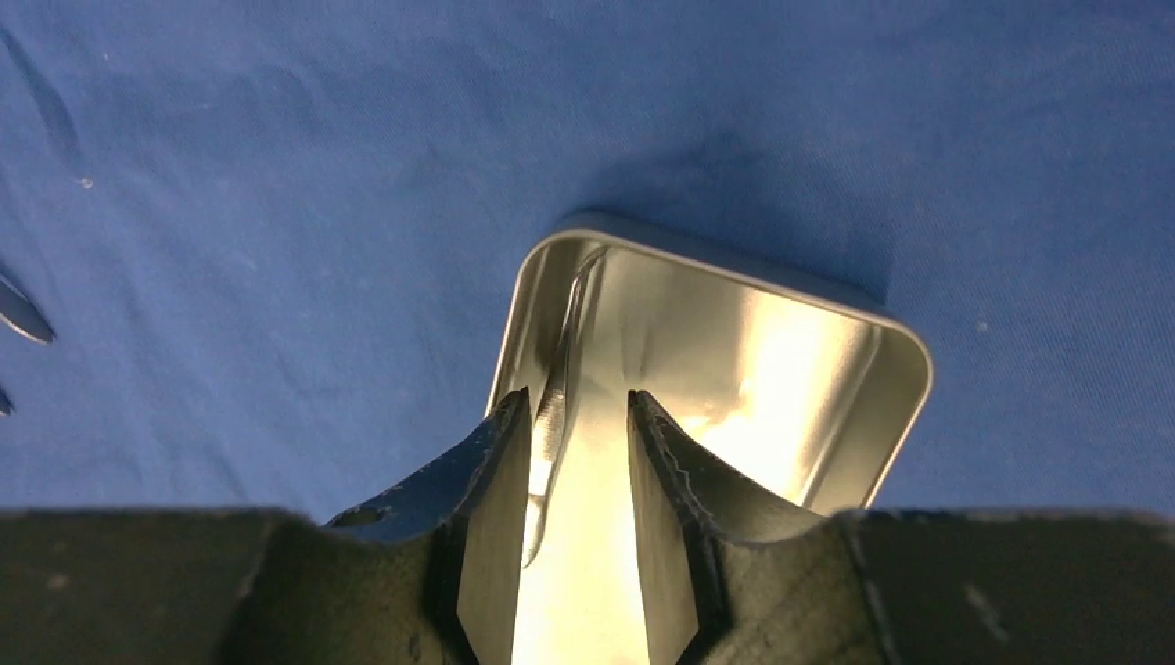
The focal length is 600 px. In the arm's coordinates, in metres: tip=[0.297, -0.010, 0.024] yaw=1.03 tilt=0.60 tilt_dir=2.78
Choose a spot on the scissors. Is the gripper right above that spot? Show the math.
Scissors: at (35, 322)
Going straight down, the gripper lands at: (582, 390)
Gap right in the picture ≈ -0.161 m
Gap up in the picture ≈ 0.013 m
Picture right, in the arm's axes = (cos(yaw), sin(yaw)) = (cos(1.03), sin(1.03)) = (0.515, 0.857)
Picture up, in the arm's axes = (-sin(yaw), cos(yaw)) = (-0.857, 0.515)
Move = gap right × picture right + gap up × picture up = -0.161 × (0.515, 0.857) + 0.013 × (-0.857, 0.515) = (-0.094, -0.131) m
Target = tip + move = (0.297, -0.010) + (-0.094, -0.131) = (0.203, -0.141) m
Distance to move = √((-0.094)² + (-0.131)²) = 0.161 m
Lined up (within 0.02 m)? 0.161 ≥ 0.02, so no
